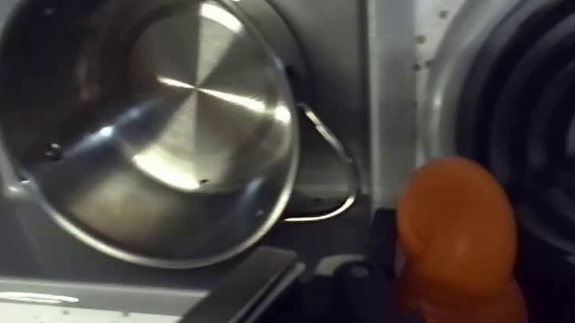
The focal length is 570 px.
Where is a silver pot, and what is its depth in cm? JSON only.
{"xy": [145, 69], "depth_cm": 27.5}
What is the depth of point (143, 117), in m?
0.28
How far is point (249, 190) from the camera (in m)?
0.26
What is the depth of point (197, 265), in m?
0.24
